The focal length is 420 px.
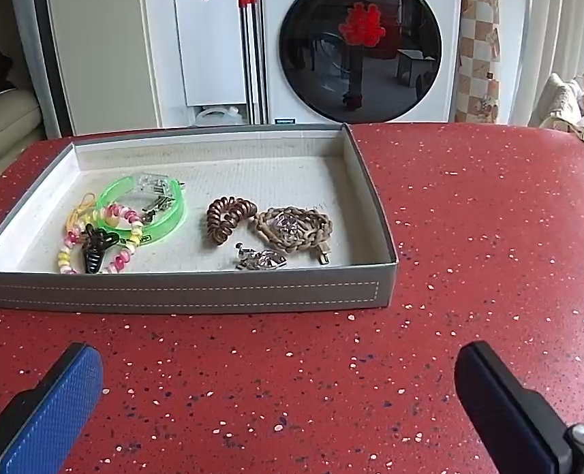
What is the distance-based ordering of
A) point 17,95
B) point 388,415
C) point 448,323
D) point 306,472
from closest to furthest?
point 306,472, point 388,415, point 448,323, point 17,95

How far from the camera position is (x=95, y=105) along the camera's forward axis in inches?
38.01

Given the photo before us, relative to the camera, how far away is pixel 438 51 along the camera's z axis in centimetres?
114.5

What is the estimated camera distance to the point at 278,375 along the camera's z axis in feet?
0.716

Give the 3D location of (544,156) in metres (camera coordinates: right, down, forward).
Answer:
(0.299, -0.093, 0.424)

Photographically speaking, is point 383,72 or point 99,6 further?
point 383,72

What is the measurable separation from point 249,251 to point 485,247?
0.179 metres

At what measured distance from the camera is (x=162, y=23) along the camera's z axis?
39.48 inches

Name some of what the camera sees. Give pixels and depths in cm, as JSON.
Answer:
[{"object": "desk", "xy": [356, 408], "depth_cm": 20.0}, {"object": "grey tray", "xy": [179, 297], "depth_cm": 24.2}, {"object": "jewelry", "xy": [170, 223], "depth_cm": 31.1}]

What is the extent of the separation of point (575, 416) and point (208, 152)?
1.251 ft

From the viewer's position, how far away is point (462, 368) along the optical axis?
9.4 cm

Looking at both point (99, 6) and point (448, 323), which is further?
point (99, 6)

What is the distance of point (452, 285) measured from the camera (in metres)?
0.270

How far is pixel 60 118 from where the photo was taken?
38.98 inches

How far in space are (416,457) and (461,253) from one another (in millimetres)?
165

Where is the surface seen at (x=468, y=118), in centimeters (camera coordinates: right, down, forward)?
(60.9, -40.4, 131.1)

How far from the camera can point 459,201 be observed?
351 mm

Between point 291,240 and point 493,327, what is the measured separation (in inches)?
5.85
